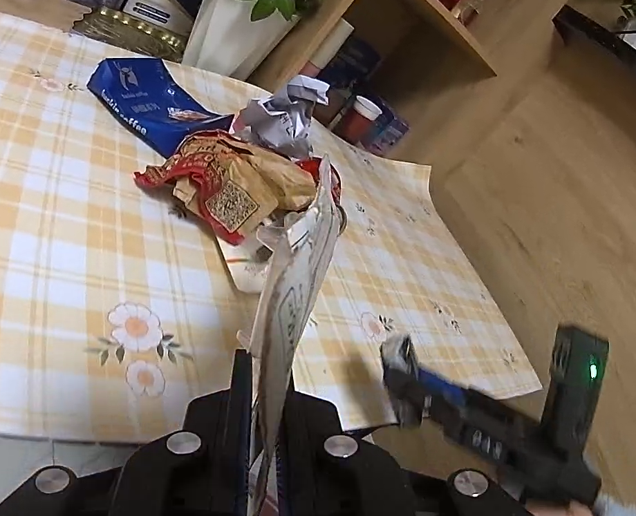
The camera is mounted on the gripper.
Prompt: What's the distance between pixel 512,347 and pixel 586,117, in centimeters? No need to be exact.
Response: 54 cm.

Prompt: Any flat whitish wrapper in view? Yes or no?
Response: Yes.

